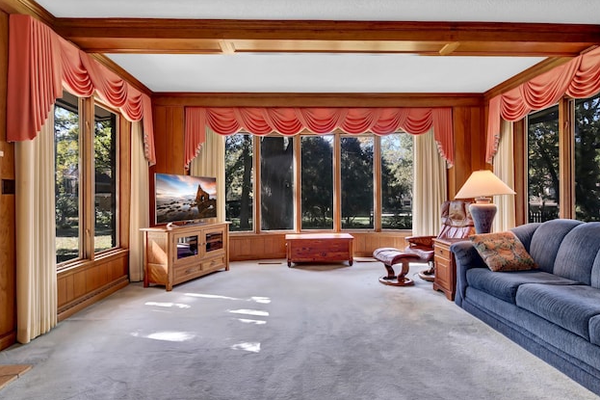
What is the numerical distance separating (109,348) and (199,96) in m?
3.91

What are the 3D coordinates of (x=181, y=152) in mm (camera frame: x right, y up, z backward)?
(-1870, 745, -5224)

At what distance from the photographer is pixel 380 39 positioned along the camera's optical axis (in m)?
3.17

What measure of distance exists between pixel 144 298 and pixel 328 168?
12.1ft

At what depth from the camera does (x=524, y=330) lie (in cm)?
246

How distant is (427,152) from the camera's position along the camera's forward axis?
5671mm

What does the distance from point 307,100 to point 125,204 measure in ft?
10.3

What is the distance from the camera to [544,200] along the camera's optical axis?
439 centimetres

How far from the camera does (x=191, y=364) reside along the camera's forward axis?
7.35 feet

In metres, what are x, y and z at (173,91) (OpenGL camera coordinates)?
(-1.96, 1.69, -5.14)

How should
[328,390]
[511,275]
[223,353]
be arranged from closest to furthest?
[328,390]
[223,353]
[511,275]

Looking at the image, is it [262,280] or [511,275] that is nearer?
[511,275]

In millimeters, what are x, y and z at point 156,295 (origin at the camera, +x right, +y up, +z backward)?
(-1693, -1125, -3898)

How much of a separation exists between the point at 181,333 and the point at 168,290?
144 centimetres

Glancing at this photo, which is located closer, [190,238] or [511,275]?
[511,275]

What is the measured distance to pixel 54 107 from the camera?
3205 millimetres

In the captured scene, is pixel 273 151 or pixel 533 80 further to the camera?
pixel 273 151

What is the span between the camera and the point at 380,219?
6.05 meters

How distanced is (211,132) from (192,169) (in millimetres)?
698

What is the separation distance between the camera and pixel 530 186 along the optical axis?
4629 mm

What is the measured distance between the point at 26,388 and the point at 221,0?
122 inches

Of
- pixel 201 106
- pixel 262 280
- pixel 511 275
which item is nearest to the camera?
pixel 511 275

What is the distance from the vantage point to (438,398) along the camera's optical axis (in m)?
1.84
